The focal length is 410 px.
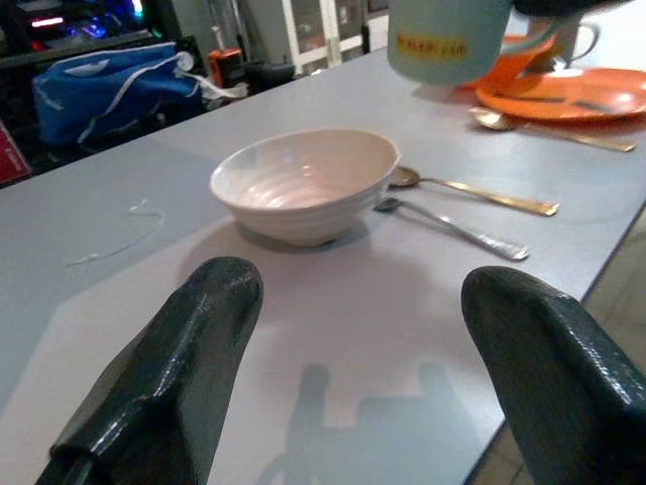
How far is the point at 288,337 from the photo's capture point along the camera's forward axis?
0.873 feet

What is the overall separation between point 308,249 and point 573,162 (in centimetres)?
28.6

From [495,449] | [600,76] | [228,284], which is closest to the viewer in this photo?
[228,284]

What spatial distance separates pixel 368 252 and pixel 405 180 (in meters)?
0.11

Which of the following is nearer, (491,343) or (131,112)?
(491,343)

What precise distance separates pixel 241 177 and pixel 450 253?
0.623 feet

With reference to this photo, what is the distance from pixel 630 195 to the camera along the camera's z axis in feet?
1.15

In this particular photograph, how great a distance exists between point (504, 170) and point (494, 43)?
17.4 cm

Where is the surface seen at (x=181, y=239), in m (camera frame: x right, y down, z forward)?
(-0.139, -0.005, 0.379)

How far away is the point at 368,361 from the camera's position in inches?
9.59

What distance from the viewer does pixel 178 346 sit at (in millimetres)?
64

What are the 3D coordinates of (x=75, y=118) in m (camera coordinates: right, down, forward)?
(-0.436, -0.216, 0.687)

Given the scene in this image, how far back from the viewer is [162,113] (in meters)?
0.77

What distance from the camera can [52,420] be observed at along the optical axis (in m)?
0.24

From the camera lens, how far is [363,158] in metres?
0.37

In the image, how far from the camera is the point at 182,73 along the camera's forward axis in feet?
2.54

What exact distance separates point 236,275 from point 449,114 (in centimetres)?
53.7

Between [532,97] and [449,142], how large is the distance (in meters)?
0.16

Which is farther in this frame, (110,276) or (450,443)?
(110,276)

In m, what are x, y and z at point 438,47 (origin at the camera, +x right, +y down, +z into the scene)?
(0.069, -0.127, 0.262)

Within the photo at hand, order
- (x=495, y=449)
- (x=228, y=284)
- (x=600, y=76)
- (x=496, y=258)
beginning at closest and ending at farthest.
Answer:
1. (x=228, y=284)
2. (x=495, y=449)
3. (x=496, y=258)
4. (x=600, y=76)

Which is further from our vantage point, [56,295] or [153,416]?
[56,295]

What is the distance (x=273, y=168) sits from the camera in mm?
383
